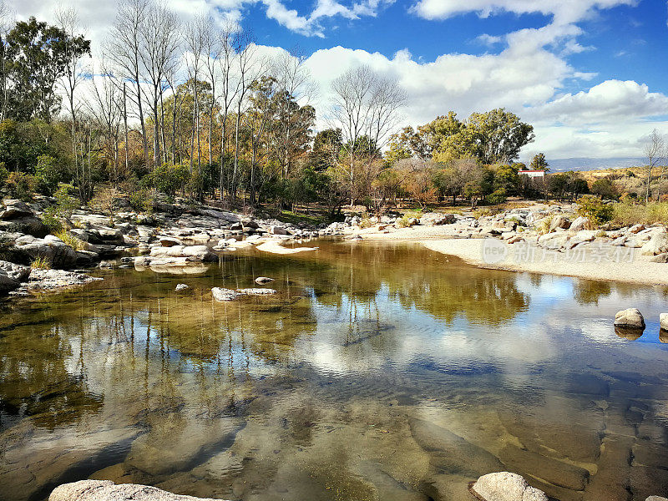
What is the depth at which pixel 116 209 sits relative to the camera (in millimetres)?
26562

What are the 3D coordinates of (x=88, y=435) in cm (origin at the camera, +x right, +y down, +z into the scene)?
(-270, 203, 432)

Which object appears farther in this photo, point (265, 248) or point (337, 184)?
point (337, 184)

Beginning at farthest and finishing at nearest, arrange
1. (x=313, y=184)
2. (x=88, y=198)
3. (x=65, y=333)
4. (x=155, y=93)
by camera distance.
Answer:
(x=313, y=184) > (x=155, y=93) > (x=88, y=198) > (x=65, y=333)

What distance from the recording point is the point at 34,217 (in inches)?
623

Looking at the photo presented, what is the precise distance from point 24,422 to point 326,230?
29486 millimetres

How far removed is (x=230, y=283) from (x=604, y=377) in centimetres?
1010

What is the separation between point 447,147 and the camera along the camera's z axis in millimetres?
68875

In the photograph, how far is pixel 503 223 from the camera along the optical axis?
3088 centimetres

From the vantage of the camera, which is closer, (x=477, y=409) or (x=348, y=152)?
(x=477, y=409)

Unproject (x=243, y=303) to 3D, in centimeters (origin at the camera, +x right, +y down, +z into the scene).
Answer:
(-234, 137, 1014)

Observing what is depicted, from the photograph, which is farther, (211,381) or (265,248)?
(265,248)

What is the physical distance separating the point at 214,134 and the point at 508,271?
4453cm

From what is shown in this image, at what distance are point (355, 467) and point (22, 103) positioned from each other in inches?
2080

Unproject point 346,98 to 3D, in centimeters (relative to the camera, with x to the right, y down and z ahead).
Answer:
(152, -1793, 4619)

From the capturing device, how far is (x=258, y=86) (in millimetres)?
47469

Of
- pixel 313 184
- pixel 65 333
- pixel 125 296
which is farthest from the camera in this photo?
pixel 313 184

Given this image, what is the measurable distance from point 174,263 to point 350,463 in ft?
46.3

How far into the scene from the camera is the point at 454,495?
3.46m

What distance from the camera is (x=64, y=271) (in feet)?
42.7

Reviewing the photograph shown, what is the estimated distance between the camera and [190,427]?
4.49m

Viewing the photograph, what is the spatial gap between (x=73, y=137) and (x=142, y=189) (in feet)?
19.9

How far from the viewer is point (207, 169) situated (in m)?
36.0
